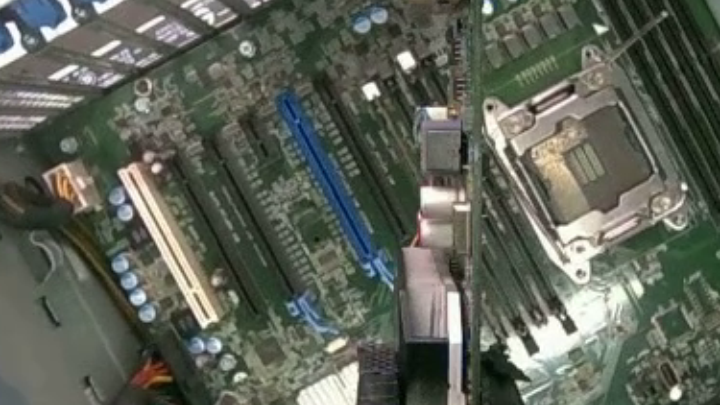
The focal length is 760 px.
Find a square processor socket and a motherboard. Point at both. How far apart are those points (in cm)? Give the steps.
Square processor socket: pixel (596, 179), depth ≈ 37.3 cm
Motherboard: pixel (663, 275), depth ≈ 37.5 cm
Gap in the image plane ≈ 5.9 cm
Depth gap = 37.5 - 37.3 = 0.2 cm
Total distance = sqrt(gap in the image plane^2 + depth gap^2) = sqrt(5.9^2 + 0.2^2) = 5.9 cm
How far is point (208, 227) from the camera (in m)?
0.369
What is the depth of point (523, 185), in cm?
37.2
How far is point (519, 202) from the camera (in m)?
0.374
